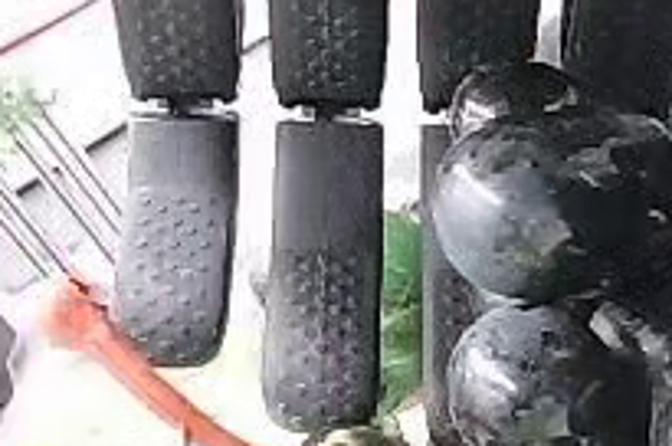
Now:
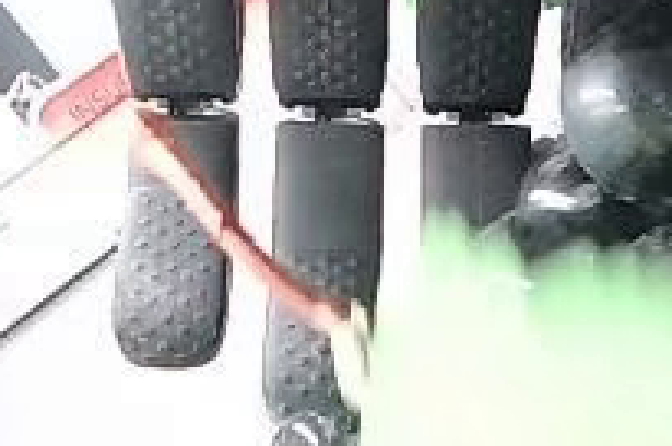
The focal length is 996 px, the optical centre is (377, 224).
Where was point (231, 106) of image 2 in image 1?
on the gripper
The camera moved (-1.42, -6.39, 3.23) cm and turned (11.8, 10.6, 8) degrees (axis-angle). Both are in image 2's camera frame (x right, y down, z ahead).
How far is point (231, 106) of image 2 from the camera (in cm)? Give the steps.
Same point in image 1: it moves with the camera, so can't triangulate
Estimated depth ≈ 14.1 cm
